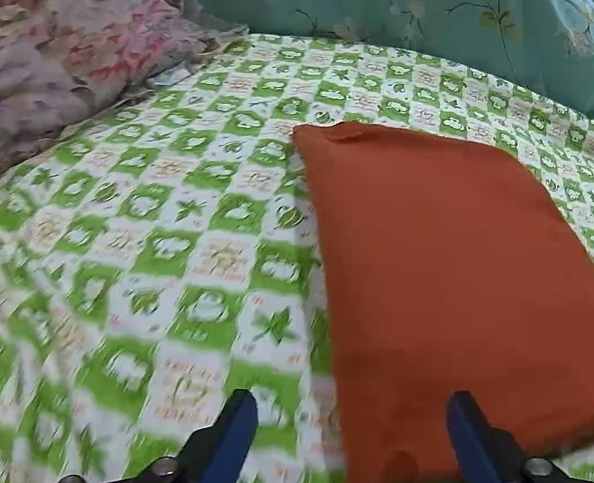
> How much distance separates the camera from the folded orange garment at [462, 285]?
About 18.1 cm.
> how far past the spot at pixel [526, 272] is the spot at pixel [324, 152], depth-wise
About 8.7 cm.
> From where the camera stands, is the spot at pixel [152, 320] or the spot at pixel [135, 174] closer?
The spot at pixel [152, 320].
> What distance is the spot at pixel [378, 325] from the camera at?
About 15.6 cm.
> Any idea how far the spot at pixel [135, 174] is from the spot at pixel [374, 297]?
About 23.1 cm.
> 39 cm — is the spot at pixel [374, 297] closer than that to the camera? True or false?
True.
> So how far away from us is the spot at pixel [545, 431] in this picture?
About 12.5 cm.
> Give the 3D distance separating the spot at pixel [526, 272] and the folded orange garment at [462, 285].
About 6.0 cm.
